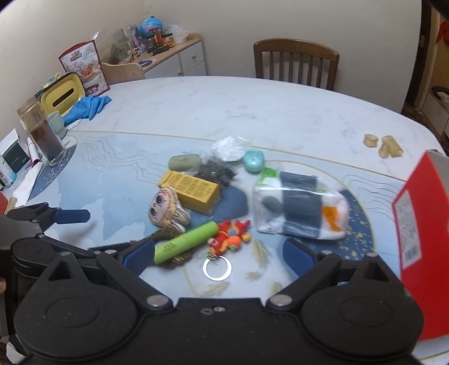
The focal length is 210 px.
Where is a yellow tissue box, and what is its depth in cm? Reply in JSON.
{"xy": [198, 195], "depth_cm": 25.2}
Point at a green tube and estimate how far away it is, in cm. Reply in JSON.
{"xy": [165, 250], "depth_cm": 20.9}
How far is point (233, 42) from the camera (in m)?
0.991
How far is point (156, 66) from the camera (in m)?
0.731
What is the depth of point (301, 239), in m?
0.233
